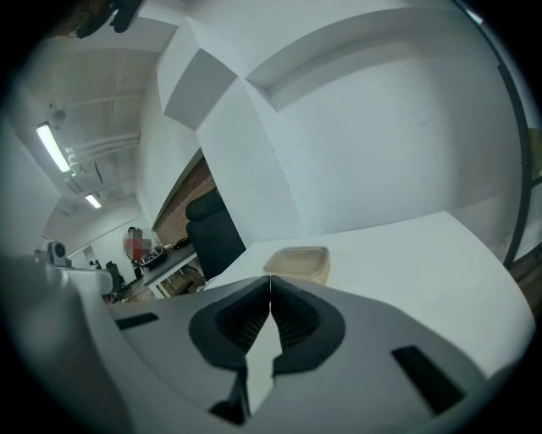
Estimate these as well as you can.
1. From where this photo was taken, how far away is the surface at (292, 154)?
I'd say 53.7 cm.
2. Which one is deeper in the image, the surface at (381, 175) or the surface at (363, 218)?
The surface at (363, 218) is the more distant one.
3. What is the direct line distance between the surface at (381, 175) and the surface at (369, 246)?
~33.0 cm
